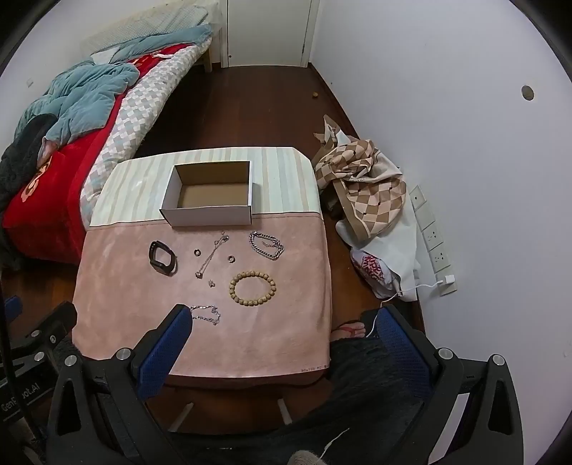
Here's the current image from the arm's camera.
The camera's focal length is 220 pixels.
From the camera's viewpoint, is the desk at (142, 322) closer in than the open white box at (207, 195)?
yes

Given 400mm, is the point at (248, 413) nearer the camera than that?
no

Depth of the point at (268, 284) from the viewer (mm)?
Roughly 399mm from the viewpoint.

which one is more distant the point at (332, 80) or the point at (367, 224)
The point at (332, 80) is farther.

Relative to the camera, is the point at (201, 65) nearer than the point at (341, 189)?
no

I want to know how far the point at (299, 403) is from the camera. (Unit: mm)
Close to 648mm.

